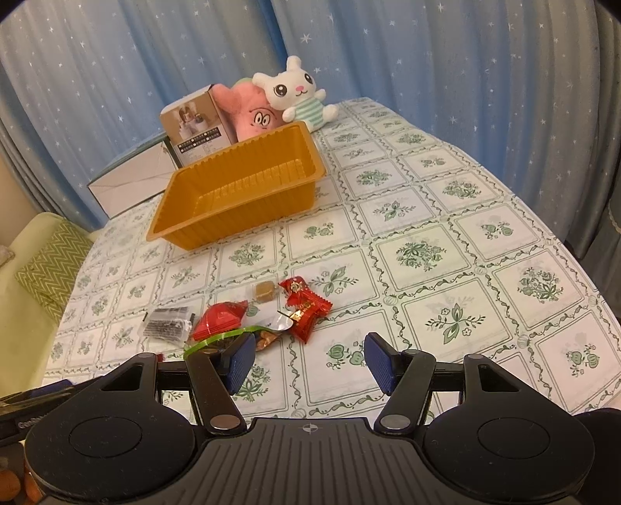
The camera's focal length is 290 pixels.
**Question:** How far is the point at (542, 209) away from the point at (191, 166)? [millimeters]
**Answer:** 1246 mm

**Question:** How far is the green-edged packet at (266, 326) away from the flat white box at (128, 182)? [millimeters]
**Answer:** 593 mm

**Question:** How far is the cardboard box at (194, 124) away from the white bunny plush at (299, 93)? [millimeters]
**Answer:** 245 mm

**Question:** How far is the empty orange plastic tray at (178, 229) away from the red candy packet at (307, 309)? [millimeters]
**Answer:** 217 mm

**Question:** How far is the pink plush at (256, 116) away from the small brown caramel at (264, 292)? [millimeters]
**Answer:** 463 mm

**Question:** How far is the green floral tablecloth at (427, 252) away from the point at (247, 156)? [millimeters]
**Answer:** 367 mm

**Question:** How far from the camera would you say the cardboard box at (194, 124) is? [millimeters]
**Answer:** 566 mm

